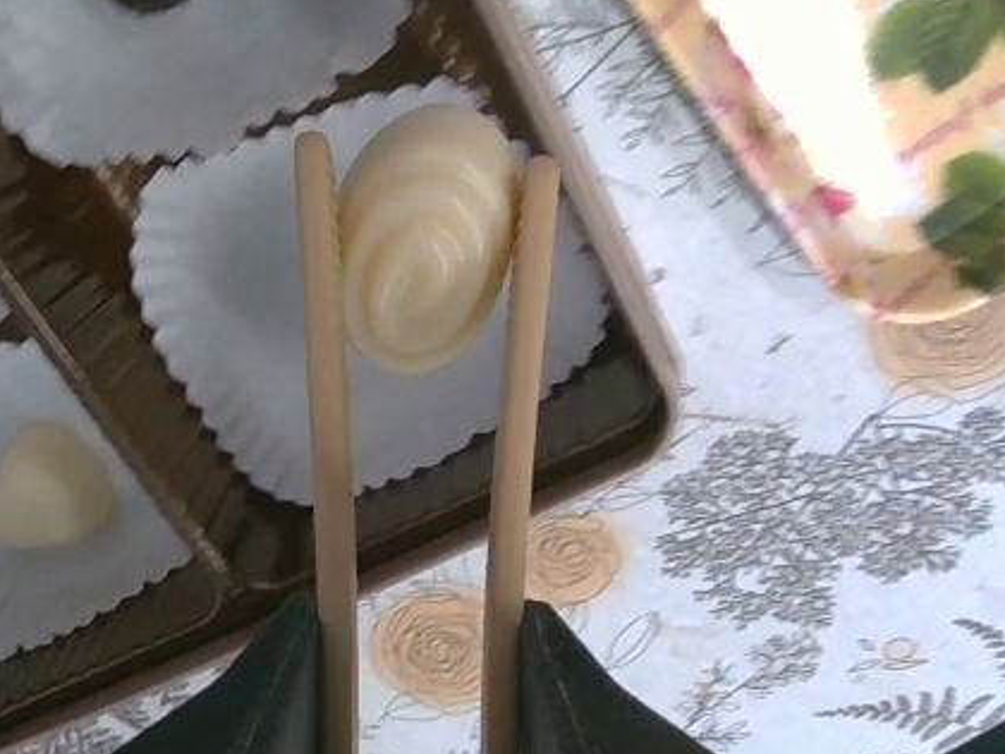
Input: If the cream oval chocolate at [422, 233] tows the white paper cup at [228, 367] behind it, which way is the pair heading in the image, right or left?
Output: Right
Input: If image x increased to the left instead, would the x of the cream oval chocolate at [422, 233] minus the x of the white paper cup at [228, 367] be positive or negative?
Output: Negative
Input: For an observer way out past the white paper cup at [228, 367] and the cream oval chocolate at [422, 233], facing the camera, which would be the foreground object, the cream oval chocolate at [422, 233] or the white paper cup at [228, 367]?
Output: The white paper cup
